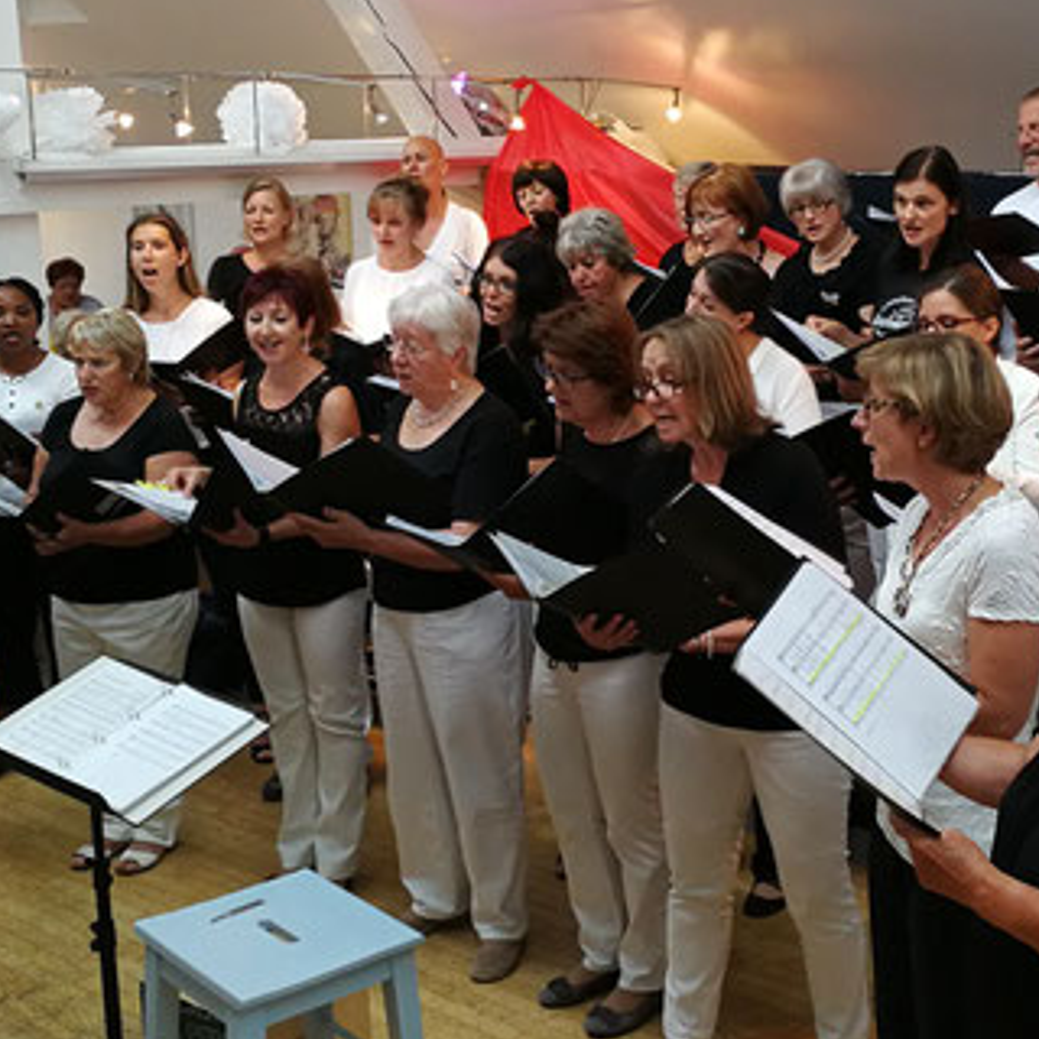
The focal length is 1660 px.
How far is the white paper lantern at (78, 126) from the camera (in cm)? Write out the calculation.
Edge pixels: (32, 121), (116, 121)
Physical size ≈ 33.6 cm
Size in pixels = 116 - 32 = 84 px
Distance = focal length * physical size / size in pixels = 1660 * 33.6 / 84 = 664.0 cm
